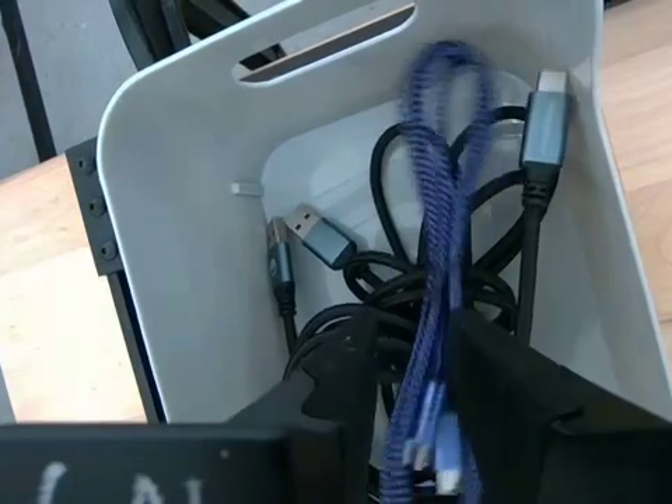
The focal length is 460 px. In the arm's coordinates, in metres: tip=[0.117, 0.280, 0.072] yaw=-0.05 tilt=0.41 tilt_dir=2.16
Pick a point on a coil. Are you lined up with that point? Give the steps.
Coil: at (433, 301)
Going straight down, the gripper lands at: (432, 313)
Offset right in the picture ~ 0.001 m
Offset up in the picture ~ 0.003 m
Picture right, in the arm's axes = (cos(yaw), sin(yaw)) = (cos(-0.05), sin(-0.05)) = (0.999, -0.050)
Picture up, in the arm's axes = (-sin(yaw), cos(yaw)) = (0.050, 0.999)
Move = offset right * picture right + offset up * picture up = 0.001 * (0.999, -0.050) + 0.003 * (0.050, 0.999) = (0.001, 0.003) m
Target = tip + move = (0.117, 0.280) + (0.001, 0.003) = (0.118, 0.283) m
Distance to move = sqrt(0.001**2 + 0.003**2) = 0.003 m
Lined up (within 0.02 m)? 0.003 < 0.02, so yes
